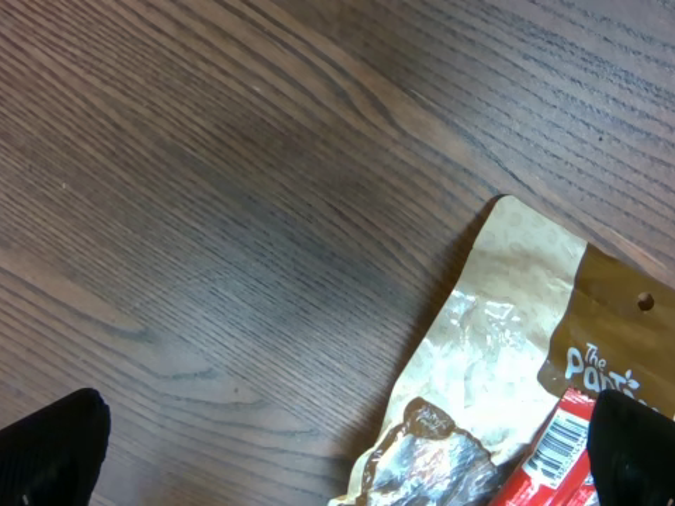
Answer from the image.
how far is the spot at <35, 41> from the spot at <412, 472> in real life
I need it in centimetres. A rough figure will do. -> 25
Which has more distance from the camera: the spot at <104, 354> or the spot at <277, 114>? -> spot at <104, 354>
Please report the distance between the lens and the spot at <412, 472>. I need it in centimetres. A rough figure will do. -> 21
How far is the spot at <256, 101> from where the picture was taken, in centimetres? A rough figure will do. -> 19
Measure the straight-line distance from the spot at <256, 101> to the spot at <277, 114>. I need it in centimetres. A rough figure will do. -> 1
distance from camera to the spot at <42, 45>, in centimetres? A rough figure will do. -> 19
Depth estimate for the spot at <35, 41>, please. I need it in centimetres. A rough figure will do. -> 19
